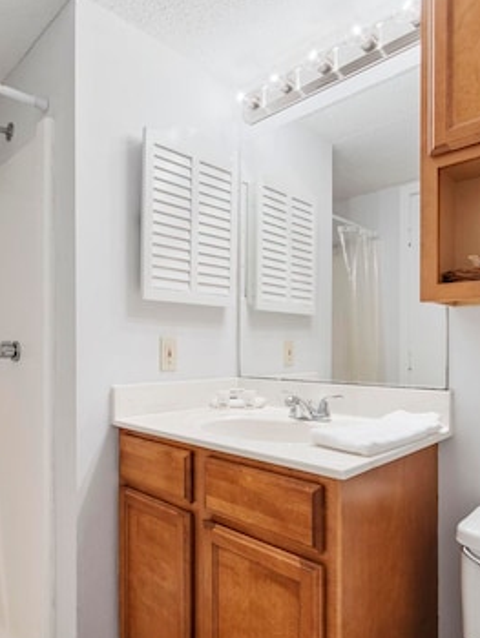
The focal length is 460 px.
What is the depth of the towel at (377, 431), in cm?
106.9
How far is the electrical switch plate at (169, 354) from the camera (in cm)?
165.8
